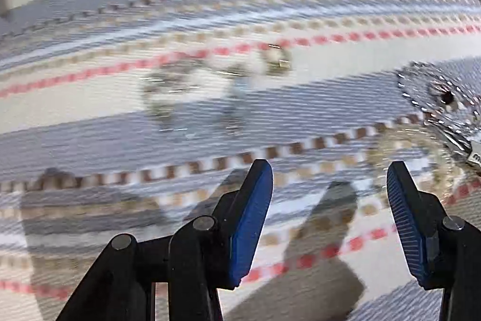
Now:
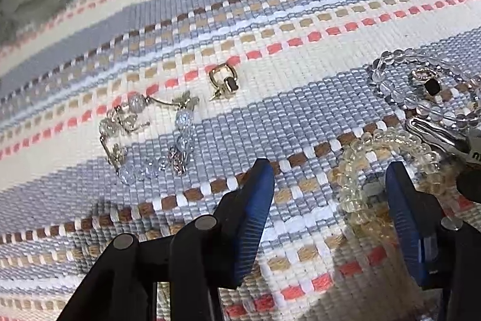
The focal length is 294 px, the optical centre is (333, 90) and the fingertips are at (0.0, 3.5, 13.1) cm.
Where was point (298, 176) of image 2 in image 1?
[340, 152]
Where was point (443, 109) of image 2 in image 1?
[452, 117]
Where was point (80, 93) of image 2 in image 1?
[117, 43]
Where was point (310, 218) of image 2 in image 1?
[347, 189]
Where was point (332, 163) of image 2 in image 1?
[368, 146]
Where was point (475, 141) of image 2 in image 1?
[476, 145]
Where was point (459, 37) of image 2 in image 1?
[466, 61]
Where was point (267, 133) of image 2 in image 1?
[314, 112]
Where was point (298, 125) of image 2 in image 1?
[340, 110]
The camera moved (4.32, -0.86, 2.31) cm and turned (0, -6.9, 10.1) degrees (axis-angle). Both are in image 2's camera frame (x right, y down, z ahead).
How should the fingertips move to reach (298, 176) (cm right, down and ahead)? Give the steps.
Match in image 1: (340, 152)
Lens distortion: small
Without the rotation = (340, 152) rotated by (0, 6.9, -10.1) degrees = (386, 147)
Shift in x = 386 - 298 = 88 px
Pixels from centre = 386 - 333 = 53 px
Depth = (focal length * move right - pixels from centre * move ahead) / shift = (294 * 4.32 - 53 * 2.31) / 88 = (1270.08 - 122.43) / 88 = 1147.65 / 88 = 13.0 cm
Right of the camera = (x - centre x) * depth / focal length = (298 - 333) * 13.0 / 294 = -1.5 cm
Down from the camera = (y - centre y) * depth / focal length = (176 - 90) * 13.0 / 294 = 3.8 cm
Offset = (right, down, depth) - fingertips = (-1.5, 3.8, 13.0) - (0.0, 3.5, 13.1) = (-1.5, 0.3, -0.1) cm
Between the fingers? yes
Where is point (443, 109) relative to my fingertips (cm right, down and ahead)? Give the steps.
Match in image 1: (452, 117)
Lens distortion: small
Without the rotation = (452, 117) rotated by (0, 6.9, -10.1) degrees = (499, 93)
Shift in x = 499 - 443 = 56 px
Pixels from centre = 499 - 333 = 166 px
Depth = (focal length * move right - pixels from centre * move ahead) / shift = (294 * 4.32 - 166 * 2.31) / 56 = (1270.08 - 383.46) / 56 = 886.62 / 56 = 15.8 cm
Right of the camera ~ 6.3 cm
Down from the camera ~ 1.1 cm
Offset = (right, down, depth) - fingertips = (6.3, 1.1, 15.8) - (0.0, 3.5, 13.1) = (6.3, -2.4, 2.7) cm
Between the fingers? no
